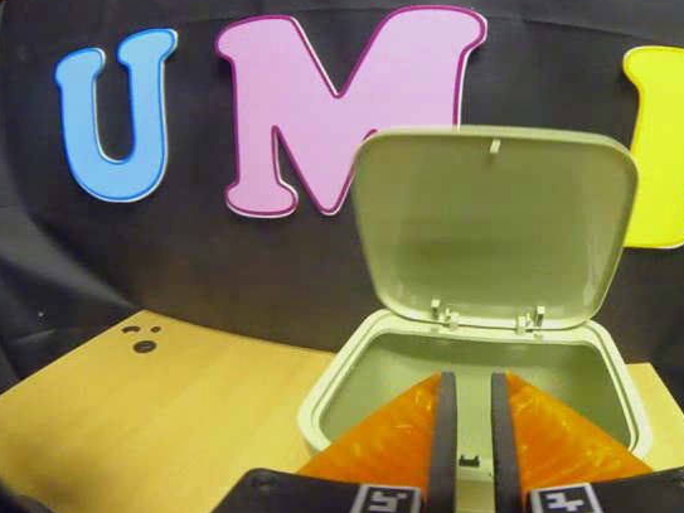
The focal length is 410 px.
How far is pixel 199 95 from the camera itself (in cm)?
51.5

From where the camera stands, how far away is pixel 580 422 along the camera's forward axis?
100mm

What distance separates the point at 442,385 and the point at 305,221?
0.440m

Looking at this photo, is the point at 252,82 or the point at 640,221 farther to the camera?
the point at 252,82

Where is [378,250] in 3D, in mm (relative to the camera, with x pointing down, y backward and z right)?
(-5, -306, 28)

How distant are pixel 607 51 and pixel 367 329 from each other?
41.8 cm

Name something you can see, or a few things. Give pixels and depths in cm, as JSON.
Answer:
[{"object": "desktop garbage bin", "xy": [471, 372], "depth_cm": 36.0}, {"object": "small square black-and-white marker tag", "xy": [382, 501], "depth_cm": 7.2}]

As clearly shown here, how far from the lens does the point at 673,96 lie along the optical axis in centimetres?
30.8

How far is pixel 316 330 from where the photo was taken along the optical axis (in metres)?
0.686

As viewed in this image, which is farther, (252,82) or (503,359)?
(252,82)

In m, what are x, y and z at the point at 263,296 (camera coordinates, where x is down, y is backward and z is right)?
(0.078, -0.678, -0.136)

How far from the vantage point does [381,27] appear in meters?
0.397

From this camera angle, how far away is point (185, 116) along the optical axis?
537 millimetres

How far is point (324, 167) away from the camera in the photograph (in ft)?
1.649

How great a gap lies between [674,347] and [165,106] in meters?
0.934

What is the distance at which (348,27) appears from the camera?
16.22 inches

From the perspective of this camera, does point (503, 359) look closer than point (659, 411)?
Yes

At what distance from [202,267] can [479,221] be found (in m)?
0.556
